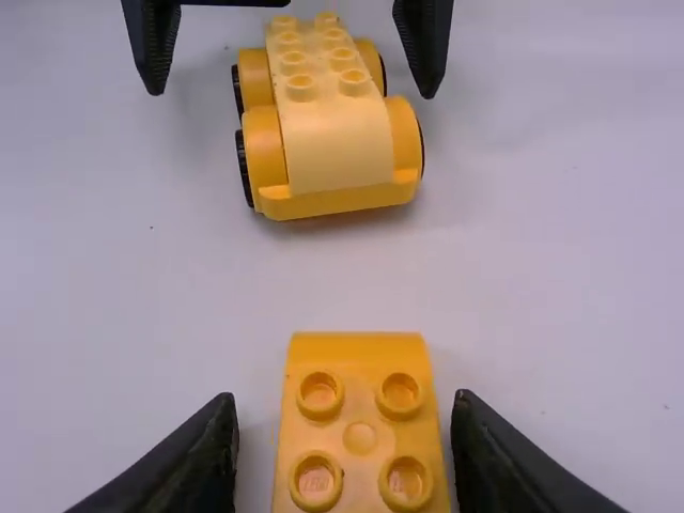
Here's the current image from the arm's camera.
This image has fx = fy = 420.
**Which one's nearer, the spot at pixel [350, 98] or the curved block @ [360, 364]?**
the curved block @ [360, 364]

